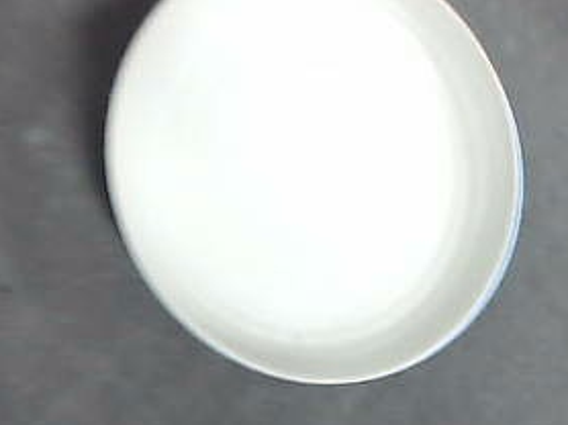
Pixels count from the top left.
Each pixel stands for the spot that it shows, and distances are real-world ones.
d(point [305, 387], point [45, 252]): 13.5 centimeters.
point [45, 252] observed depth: 41.5 centimeters.
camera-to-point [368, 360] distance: 43.4 centimeters.
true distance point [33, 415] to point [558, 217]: 27.7 centimeters.
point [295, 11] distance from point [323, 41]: 2.1 centimeters.
